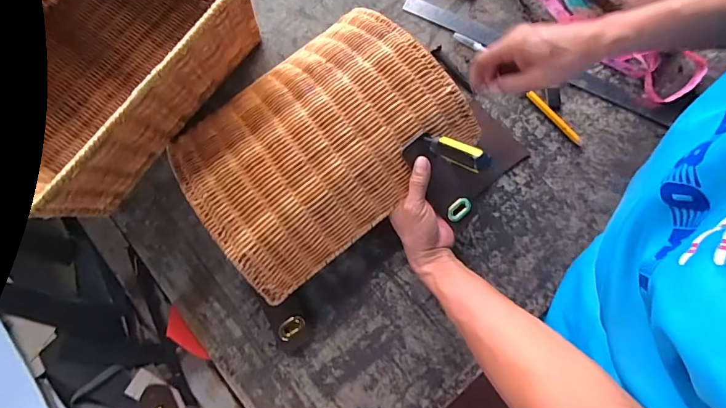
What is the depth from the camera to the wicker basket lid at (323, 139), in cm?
49.4
